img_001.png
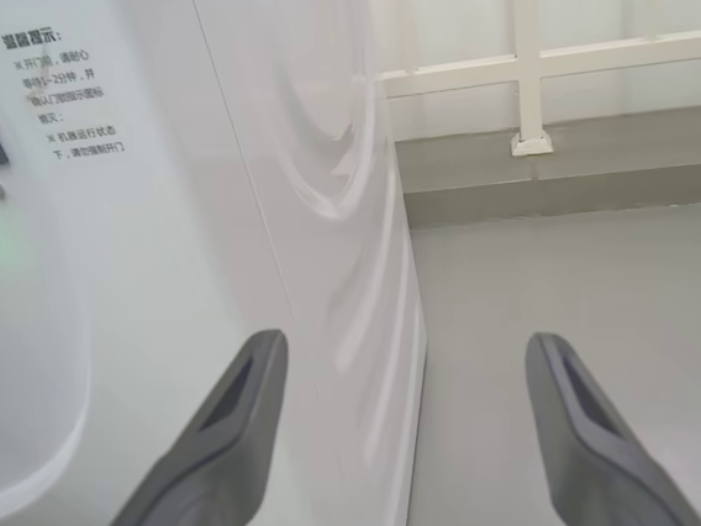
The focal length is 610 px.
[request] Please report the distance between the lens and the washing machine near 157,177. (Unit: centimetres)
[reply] 23.7
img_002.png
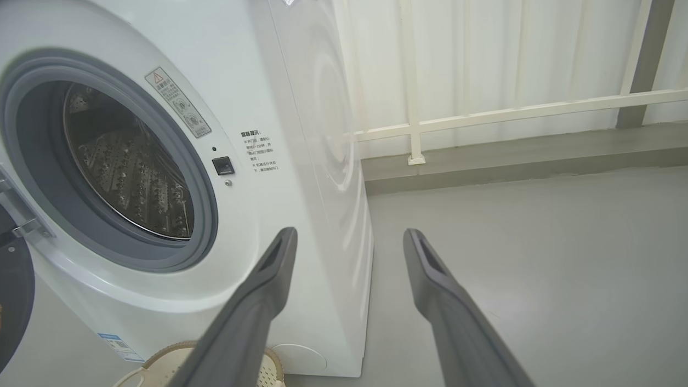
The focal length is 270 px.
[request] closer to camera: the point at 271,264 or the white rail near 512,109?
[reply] point at 271,264
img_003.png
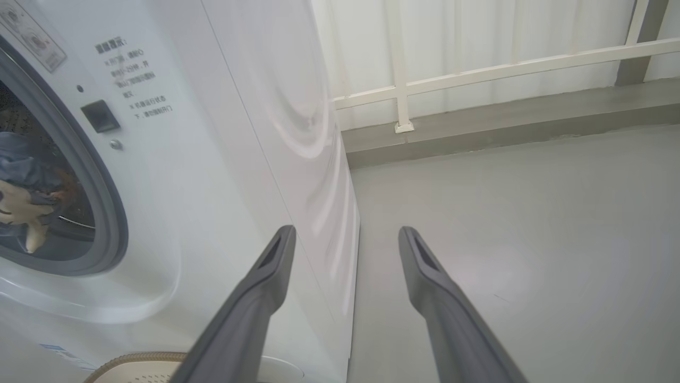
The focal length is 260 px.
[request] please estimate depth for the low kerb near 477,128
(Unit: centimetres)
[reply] 92.9
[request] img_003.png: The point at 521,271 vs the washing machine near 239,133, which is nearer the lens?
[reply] washing machine near 239,133
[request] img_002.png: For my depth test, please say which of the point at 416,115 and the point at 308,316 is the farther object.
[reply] point at 416,115
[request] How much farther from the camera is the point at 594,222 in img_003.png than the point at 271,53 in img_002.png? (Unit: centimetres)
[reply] 30.1
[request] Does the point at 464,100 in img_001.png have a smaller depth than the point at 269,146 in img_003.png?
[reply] No
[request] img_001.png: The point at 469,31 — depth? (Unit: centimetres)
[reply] 111.8
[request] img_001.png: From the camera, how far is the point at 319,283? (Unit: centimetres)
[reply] 37.5
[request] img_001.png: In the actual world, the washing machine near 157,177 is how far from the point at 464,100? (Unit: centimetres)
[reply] 104.6
